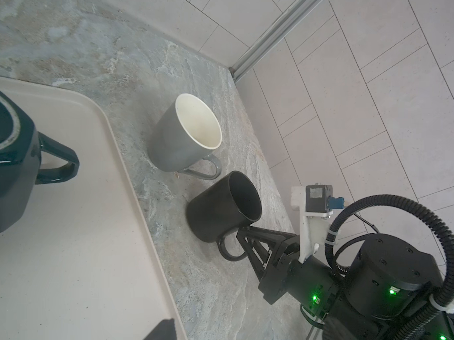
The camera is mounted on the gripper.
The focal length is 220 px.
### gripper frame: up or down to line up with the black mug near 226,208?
Down

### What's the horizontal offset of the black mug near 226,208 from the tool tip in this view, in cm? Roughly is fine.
4 cm to the left

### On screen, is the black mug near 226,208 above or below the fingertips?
Above

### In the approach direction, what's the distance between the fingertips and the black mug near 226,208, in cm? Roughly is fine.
About 23 cm

